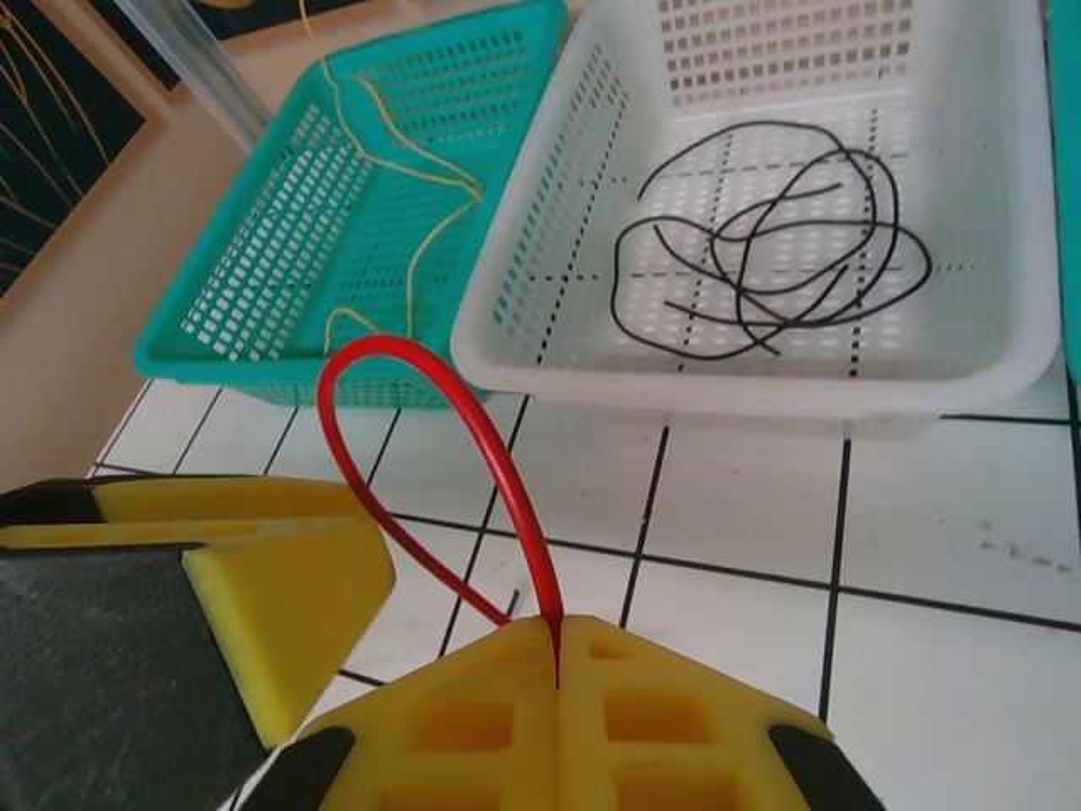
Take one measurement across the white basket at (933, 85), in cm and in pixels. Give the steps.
Physical span ≈ 26.5 cm
Opposite edges: (499, 210), (1053, 210)
Span in the image = 1053 - 499 = 554 px
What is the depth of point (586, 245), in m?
0.451
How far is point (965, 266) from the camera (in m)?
0.324
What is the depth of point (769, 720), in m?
0.064
